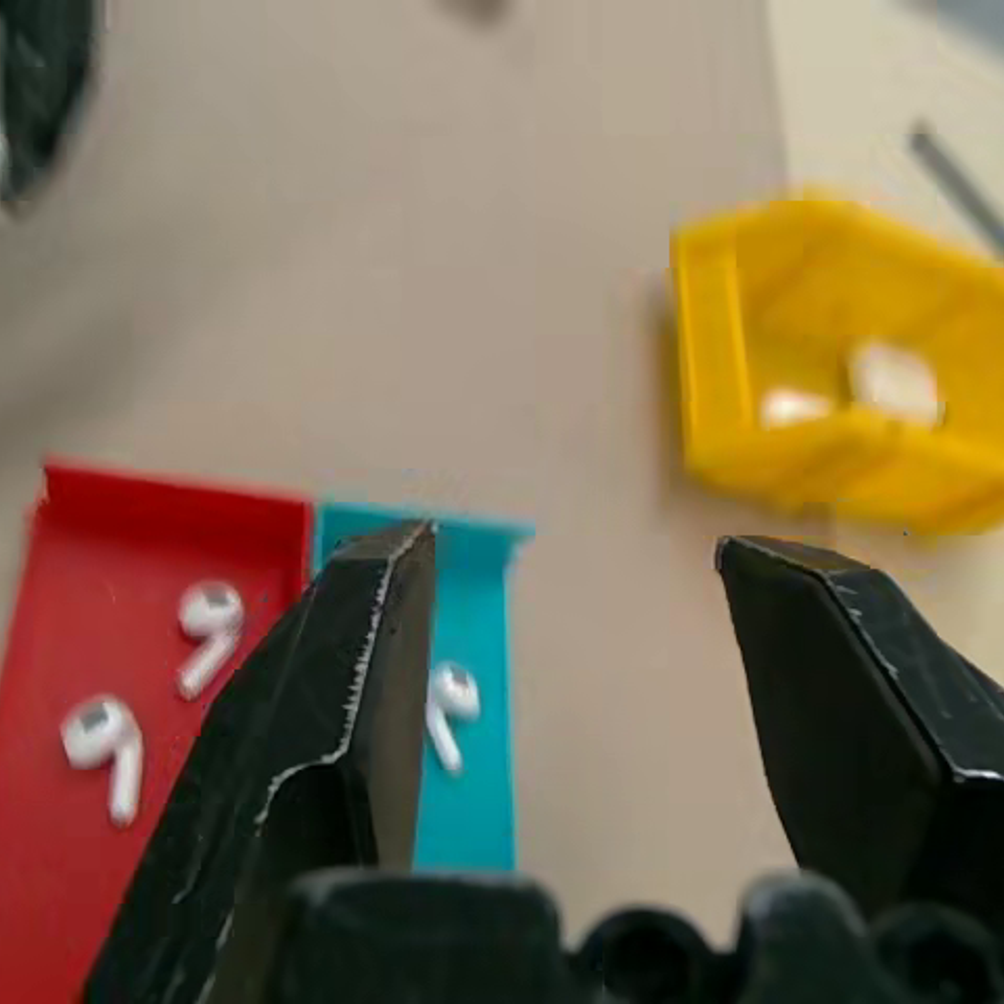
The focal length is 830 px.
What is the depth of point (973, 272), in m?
0.37
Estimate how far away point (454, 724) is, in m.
0.26
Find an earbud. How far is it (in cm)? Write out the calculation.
Position in the image: (101, 733)
Edge pixels: (77, 706), (140, 790)
Size in the image = √((140 - 77)² + (790 - 706)²) = 105 px
Real size ≈ 2.8 cm
Distance = focal length · real size / size in the image = 830 · 2.8 / 105 = 22.1 cm
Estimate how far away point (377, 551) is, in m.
0.08
